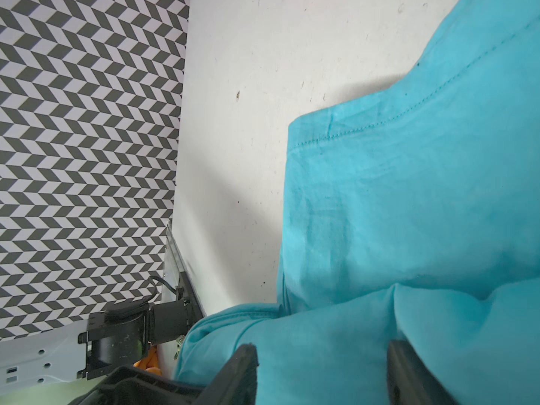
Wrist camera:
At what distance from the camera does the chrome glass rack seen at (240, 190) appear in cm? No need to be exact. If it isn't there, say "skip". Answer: skip
So how far is point (377, 324) from point (384, 51) in cm? No need to be exact. Answer: 14
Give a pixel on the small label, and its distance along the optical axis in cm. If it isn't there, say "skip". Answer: skip
From the camera, how far is the cloth seen at (472, 206) in cm? No need to be exact. If it isn't there, say "skip". Answer: 9
